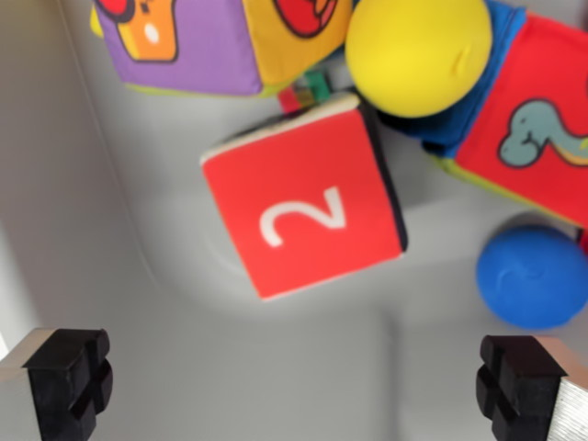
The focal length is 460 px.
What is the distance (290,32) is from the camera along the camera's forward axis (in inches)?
6.90

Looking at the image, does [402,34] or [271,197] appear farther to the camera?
[271,197]

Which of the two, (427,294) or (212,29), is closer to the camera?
(212,29)

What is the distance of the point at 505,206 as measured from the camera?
29.3 cm

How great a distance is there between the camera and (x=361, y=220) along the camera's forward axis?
8.53 inches

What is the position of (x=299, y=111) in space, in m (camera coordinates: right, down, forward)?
(0.000, -0.056, 0.234)

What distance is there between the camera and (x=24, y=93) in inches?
8.36

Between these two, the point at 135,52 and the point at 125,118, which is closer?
the point at 135,52

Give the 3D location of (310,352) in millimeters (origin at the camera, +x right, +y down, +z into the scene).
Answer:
(6, 82, 292)

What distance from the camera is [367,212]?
0.708 feet

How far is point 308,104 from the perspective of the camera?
26.5 cm

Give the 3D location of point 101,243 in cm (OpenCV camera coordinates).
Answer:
(-10.6, 1.2, 24.9)

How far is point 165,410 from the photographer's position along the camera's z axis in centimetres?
24.3

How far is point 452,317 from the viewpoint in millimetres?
315

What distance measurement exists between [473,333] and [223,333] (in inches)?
6.40

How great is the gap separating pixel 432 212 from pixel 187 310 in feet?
0.551

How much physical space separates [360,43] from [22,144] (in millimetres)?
154

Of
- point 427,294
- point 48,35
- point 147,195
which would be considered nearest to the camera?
point 48,35

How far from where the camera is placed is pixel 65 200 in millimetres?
228

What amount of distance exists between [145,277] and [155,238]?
2.6 centimetres

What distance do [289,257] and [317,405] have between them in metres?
0.095

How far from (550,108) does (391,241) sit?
3.49 inches

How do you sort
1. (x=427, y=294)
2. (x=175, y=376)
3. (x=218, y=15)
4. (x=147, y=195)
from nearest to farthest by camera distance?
(x=218, y=15) → (x=175, y=376) → (x=147, y=195) → (x=427, y=294)
